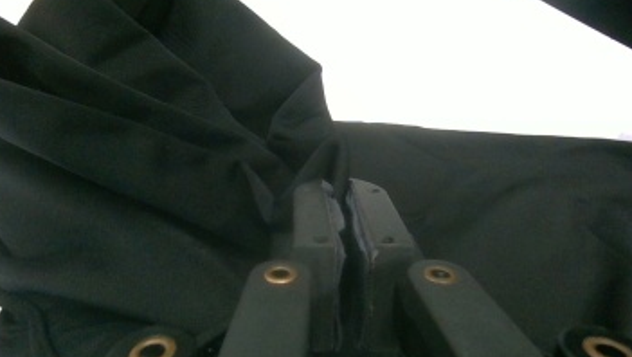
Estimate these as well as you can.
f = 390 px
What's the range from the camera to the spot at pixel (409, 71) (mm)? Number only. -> 273
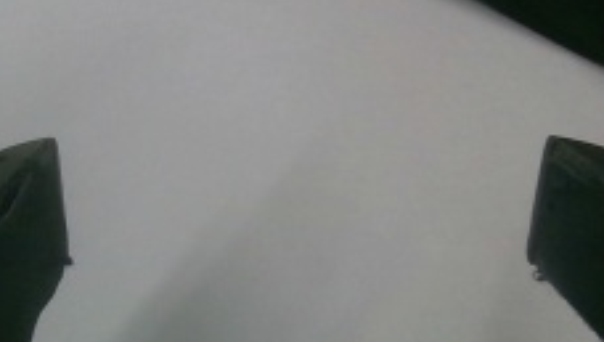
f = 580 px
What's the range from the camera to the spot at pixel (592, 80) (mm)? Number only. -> 223
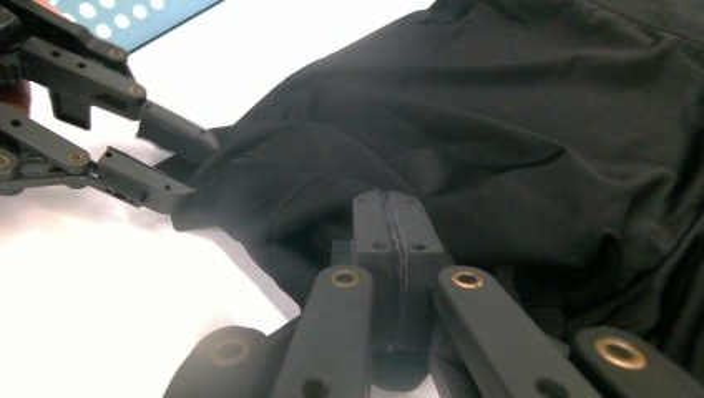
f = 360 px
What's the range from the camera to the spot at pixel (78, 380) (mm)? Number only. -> 148
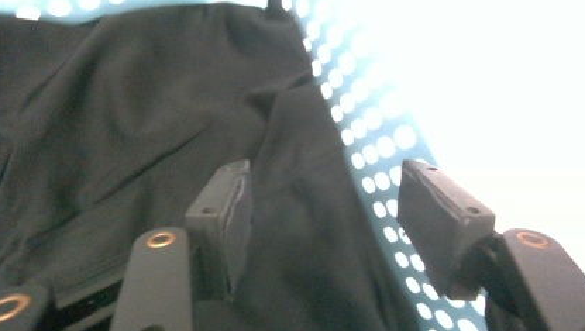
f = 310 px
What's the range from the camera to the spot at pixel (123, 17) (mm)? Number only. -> 178
